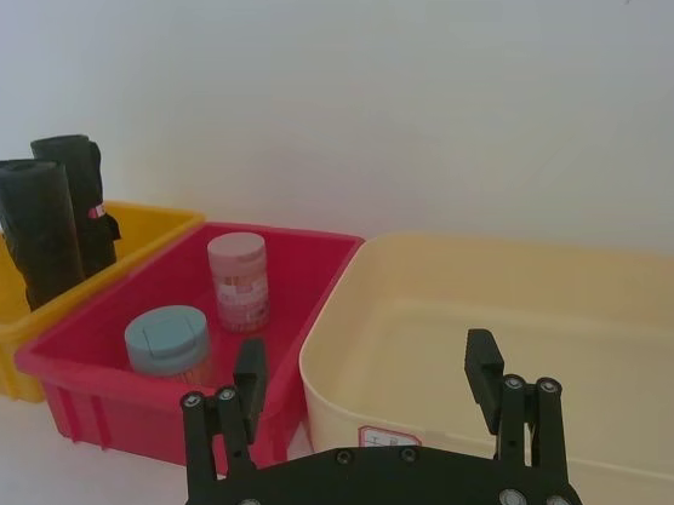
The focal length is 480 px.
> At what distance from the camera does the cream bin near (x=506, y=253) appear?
Close to 17.2 in.
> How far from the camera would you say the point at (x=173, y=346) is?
I'd say 11.2 in.
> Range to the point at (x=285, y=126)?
The camera is 20.6 in from the point at (x=285, y=126).
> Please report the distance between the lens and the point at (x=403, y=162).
Roughly 19.6 in from the viewpoint.
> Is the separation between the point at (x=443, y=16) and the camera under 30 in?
Yes.
